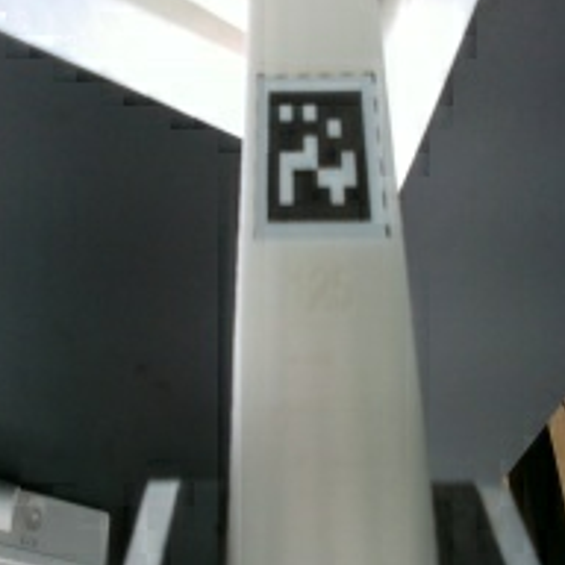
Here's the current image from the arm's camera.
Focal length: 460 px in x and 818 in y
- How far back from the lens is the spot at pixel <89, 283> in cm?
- Approximately 26.8 cm.
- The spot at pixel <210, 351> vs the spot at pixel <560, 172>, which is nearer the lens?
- The spot at pixel <560, 172>.
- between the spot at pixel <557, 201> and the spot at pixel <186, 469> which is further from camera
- The spot at pixel <186, 469>.
